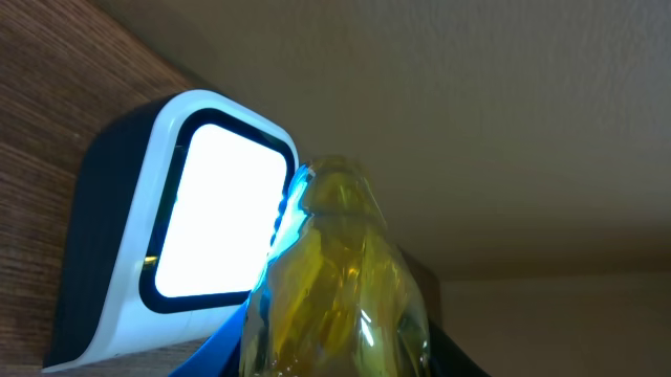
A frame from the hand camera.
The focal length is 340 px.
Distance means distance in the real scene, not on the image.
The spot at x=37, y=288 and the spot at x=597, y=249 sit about 63 cm from each other.
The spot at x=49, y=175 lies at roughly 16 cm from the camera.
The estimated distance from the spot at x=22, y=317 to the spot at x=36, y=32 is 14 cm.
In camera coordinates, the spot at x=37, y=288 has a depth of 15 cm.
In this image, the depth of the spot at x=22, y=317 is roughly 15 cm.
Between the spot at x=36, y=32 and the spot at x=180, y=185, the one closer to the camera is the spot at x=180, y=185.
